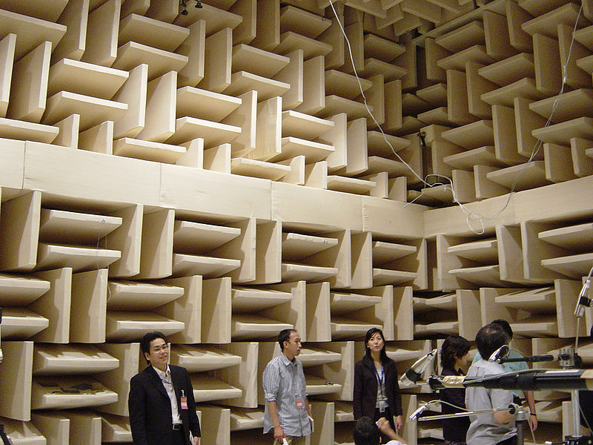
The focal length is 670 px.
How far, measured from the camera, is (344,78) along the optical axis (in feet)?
20.5

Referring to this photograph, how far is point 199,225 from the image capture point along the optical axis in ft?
15.9

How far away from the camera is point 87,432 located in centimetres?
419

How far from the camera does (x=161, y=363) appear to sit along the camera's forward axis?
3.98 meters

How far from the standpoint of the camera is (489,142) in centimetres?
620

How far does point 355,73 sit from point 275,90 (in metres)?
1.14

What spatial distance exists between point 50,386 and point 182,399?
0.93 meters

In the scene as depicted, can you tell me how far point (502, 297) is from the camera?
5609 mm

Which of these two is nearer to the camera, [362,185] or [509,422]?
[509,422]

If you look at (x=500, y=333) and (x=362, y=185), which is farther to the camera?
(x=362, y=185)

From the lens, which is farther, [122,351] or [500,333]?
[122,351]

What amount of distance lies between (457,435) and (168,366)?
6.08 feet

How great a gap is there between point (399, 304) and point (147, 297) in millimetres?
2505

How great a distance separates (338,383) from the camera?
18.2 ft

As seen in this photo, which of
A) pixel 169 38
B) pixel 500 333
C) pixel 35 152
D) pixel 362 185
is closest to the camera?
pixel 500 333

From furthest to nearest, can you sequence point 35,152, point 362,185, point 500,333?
point 362,185 → point 35,152 → point 500,333

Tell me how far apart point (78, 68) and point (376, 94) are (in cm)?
304

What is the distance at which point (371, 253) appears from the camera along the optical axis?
5.89 meters

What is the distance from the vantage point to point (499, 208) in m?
5.75

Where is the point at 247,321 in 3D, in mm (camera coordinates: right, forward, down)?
(-380, 5172, 764)

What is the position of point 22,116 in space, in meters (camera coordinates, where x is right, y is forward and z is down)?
(-1.80, 4.41, -0.70)

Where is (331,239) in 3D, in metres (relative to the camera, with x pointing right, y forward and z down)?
(0.30, 5.68, 0.14)

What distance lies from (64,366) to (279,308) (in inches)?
71.0
